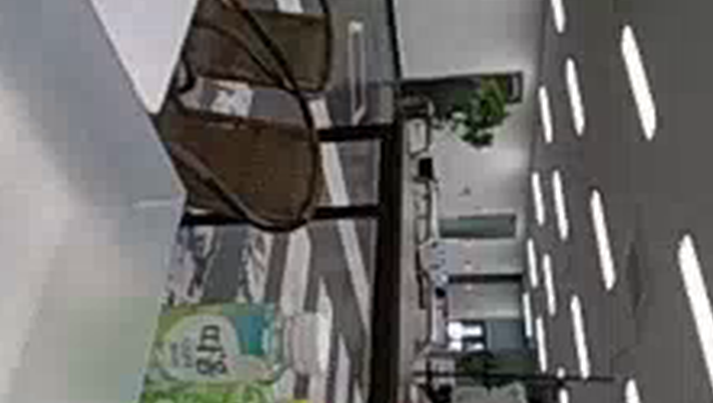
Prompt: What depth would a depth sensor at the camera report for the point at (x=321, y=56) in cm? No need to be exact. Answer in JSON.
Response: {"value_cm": 193}

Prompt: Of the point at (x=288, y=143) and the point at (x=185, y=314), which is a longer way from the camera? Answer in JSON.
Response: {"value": "point at (x=288, y=143)"}

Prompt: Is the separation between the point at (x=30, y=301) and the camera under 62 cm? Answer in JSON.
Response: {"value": true}

